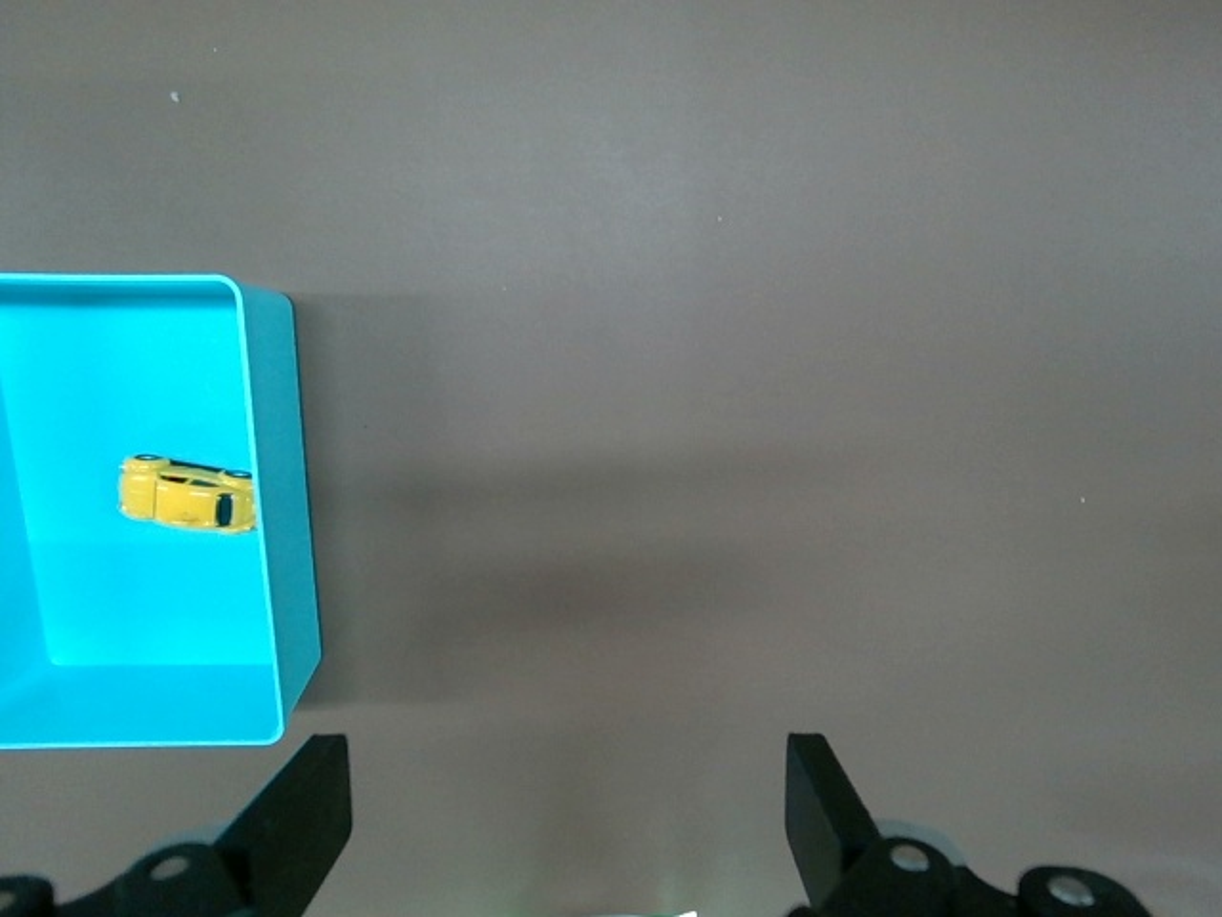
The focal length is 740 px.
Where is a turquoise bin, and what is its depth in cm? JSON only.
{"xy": [149, 631], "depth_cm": 60.6}
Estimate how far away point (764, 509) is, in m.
0.59
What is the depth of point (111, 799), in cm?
63.9
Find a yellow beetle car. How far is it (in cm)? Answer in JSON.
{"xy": [167, 491], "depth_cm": 54.0}
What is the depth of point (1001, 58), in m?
0.52
